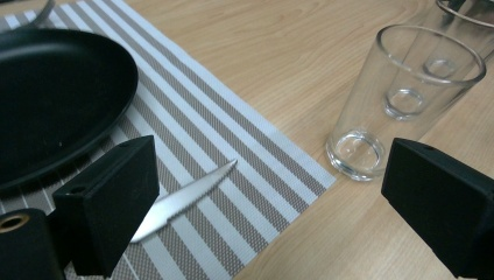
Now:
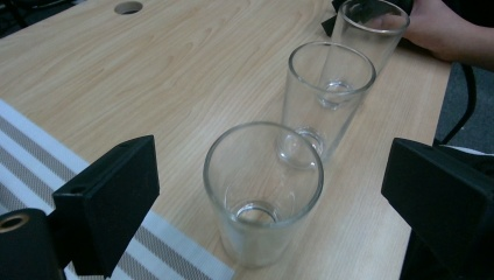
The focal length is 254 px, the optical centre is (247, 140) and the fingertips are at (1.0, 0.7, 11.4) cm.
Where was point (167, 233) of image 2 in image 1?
[276, 136]
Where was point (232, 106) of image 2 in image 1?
[336, 62]
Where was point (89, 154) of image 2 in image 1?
[210, 67]
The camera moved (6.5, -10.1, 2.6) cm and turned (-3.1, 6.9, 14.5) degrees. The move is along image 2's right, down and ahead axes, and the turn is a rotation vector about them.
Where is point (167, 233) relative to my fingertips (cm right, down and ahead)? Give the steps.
Match in image 1: (276, 136)
Lens distortion: small
With the camera's turn undone = (276, 136) rotated by (3.1, -6.9, -14.5) degrees = (242, 119)
Parallax in y = 119 - 233 = -114 px
Pixels from centre = 119 - 140 = -21 px
Depth = (focal length * move down - pixels from centre * move ahead) / parallax = (254 * (-10.1) - (-21) * 2.6) / (-114) = (-2565.4 - (-54.6)) / (-114) = -2510.8 / (-114) = 22.0 cm
Right of the camera = (x - centre x) * depth / focal length = (167 - 247) * 22.0 / 254 = -6.9 cm
Down from the camera = (y - centre y) * depth / focal length = (233 - 140) * 22.0 / 254 = 8.1 cm
From the fingertips = (right, down, depth) - fingertips = (-6.9, 8.1, 22.0) - (1.0, 0.7, 11.4) = (-7.9, 7.4, 10.6) cm
If I closed now, would that point be between the fingertips? no
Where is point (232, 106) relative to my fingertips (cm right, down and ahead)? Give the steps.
Match in image 1: (336, 62)
Lens distortion: small
With the camera's turn undone = (336, 62) rotated by (3.1, -6.9, -14.5) degrees = (281, 33)
Parallax in y = 33 - 106 = -73 px
Pixels from centre = 33 - 140 = -107 px
Depth = (focal length * move down - pixels from centre * move ahead) / parallax = (254 * (-10.1) - (-107) * 2.6) / (-73) = (-2565.4 - (-278.2)) / (-73) = -2287.2 / (-73) = 31.3 cm
Right of the camera = (x - centre x) * depth / focal length = (232 - 247) * 31.3 / 254 = -1.8 cm
Down from the camera = (y - centre y) * depth / focal length = (106 - 140) * 31.3 / 254 = -4.2 cm
From the fingertips = (right, down, depth) - fingertips = (-1.8, -4.2, 31.3) - (1.0, 0.7, 11.4) = (-2.8, -4.9, 19.9) cm
If I closed now, would that point be between the fingertips? no
